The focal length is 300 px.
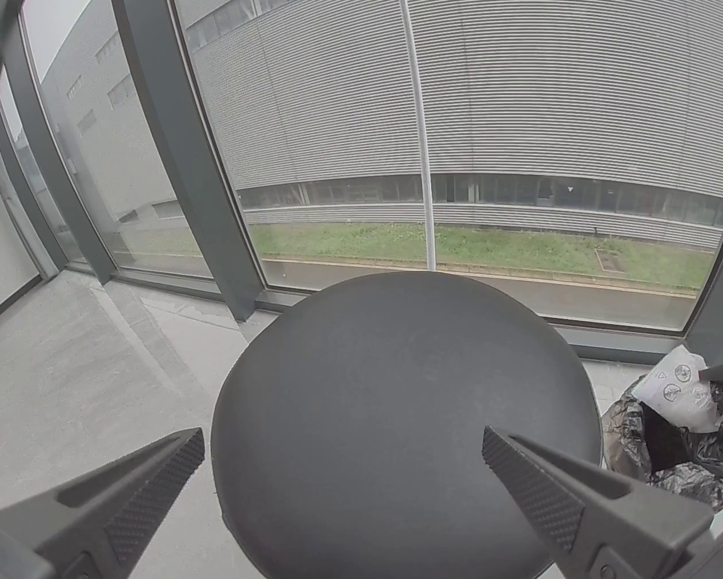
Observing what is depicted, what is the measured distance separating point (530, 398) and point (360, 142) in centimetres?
66.1

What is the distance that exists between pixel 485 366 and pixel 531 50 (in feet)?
1.981

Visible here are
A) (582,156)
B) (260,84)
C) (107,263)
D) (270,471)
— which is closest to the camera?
(270,471)

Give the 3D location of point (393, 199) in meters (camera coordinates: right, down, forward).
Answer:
(0.083, -0.229, 0.739)

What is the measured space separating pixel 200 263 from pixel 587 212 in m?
1.415

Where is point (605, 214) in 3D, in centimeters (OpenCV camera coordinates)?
(55.6, -16.8, 55.5)

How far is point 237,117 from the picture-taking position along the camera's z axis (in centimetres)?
73.2

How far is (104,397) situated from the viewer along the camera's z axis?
0.822 m

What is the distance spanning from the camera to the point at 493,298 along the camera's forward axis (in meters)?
0.283

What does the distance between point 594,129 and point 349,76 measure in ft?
1.765

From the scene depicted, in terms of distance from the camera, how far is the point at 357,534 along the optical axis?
0.445ft

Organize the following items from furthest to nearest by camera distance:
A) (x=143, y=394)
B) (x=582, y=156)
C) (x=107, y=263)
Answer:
(x=107, y=263), (x=143, y=394), (x=582, y=156)

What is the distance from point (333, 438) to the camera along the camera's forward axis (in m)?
0.186

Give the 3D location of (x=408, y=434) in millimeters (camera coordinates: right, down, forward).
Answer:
(31, 94, 182)

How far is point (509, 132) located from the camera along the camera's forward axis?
1.785 ft

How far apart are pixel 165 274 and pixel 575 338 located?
1.804 meters

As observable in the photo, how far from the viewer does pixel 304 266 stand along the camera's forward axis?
39.27 inches

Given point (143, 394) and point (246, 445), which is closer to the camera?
point (246, 445)

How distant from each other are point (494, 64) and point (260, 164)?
2.166 feet

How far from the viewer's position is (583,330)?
70.4cm

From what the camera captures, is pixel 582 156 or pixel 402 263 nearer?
pixel 582 156

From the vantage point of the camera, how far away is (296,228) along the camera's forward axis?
0.909 m
